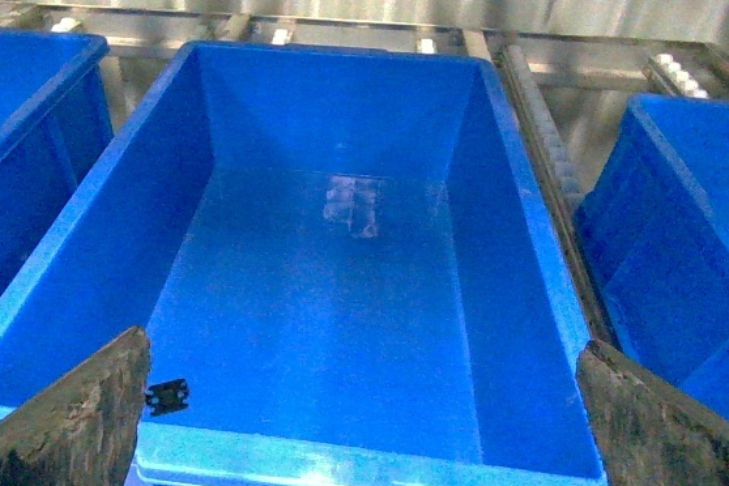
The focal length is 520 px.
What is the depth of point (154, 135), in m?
0.515
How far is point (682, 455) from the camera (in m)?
0.074
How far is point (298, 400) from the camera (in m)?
0.455
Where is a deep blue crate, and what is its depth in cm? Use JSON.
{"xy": [319, 225], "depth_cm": 64.2}
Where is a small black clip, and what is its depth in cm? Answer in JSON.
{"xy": [165, 396], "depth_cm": 44.4}
